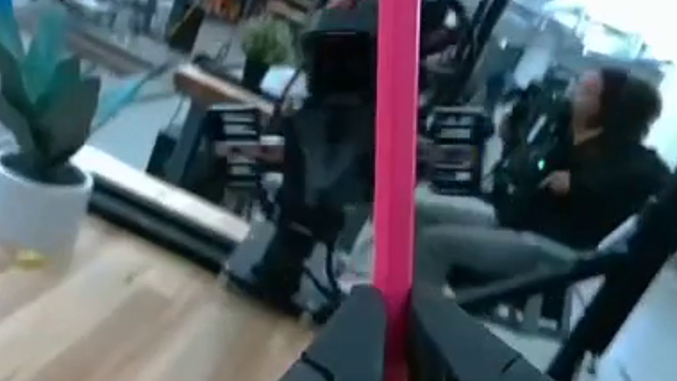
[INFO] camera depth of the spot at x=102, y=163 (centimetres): 85
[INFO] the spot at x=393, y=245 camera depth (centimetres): 10
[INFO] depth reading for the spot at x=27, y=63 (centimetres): 56
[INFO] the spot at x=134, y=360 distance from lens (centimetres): 52
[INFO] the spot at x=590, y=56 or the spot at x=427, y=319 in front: spot at x=427, y=319
